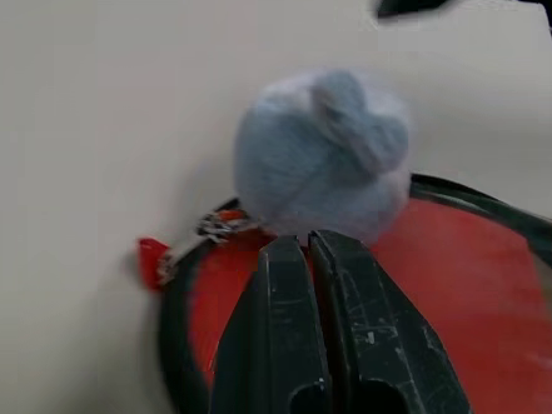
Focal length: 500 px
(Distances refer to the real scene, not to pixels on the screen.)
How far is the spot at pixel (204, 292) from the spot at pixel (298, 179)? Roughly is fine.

About 6 centimeters apart.

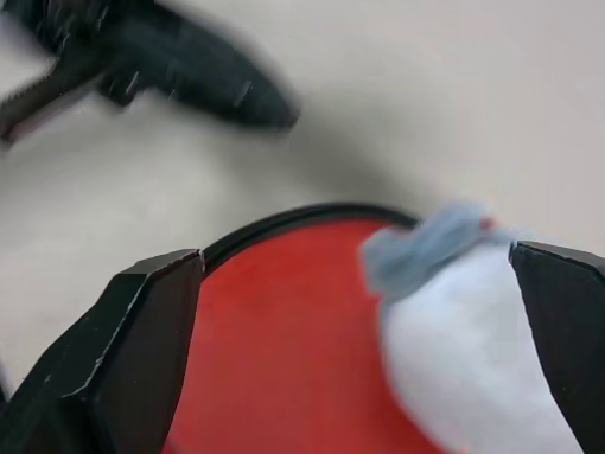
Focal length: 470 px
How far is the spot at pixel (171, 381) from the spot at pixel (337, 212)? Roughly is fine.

About 17 centimeters apart.

